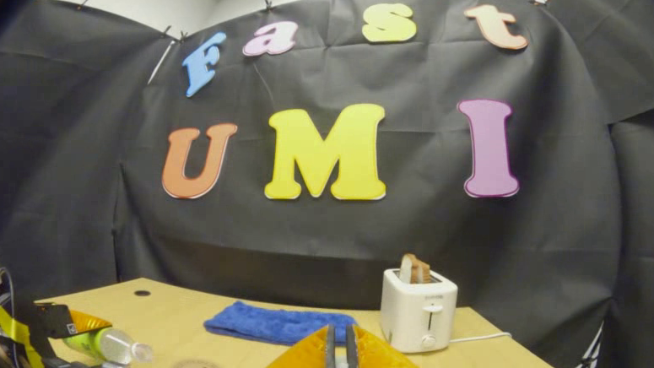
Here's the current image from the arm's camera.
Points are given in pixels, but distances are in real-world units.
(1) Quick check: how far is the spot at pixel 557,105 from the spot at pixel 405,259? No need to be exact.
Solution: 704 millimetres
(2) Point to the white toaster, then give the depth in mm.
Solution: 418,308, 426 millimetres
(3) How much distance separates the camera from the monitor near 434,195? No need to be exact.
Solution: I can't find the monitor in this picture.
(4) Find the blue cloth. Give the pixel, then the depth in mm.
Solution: 278,322, 572 millimetres
